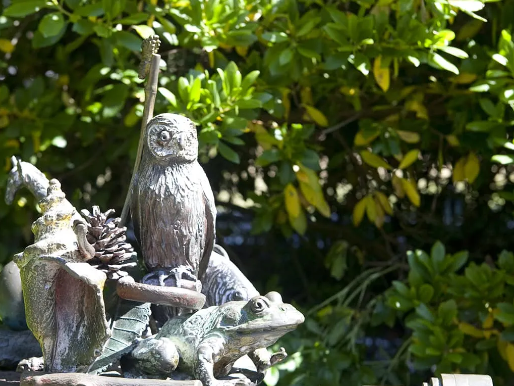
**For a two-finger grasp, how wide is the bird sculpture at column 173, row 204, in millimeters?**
95 mm, roughly.

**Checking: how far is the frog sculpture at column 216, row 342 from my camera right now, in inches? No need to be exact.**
55 in or so.

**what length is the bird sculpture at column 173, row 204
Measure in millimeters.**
Somewhere around 199 mm.

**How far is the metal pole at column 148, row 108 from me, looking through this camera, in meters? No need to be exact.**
Close to 1.55 m.

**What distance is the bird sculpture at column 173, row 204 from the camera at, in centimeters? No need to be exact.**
148 cm or so.

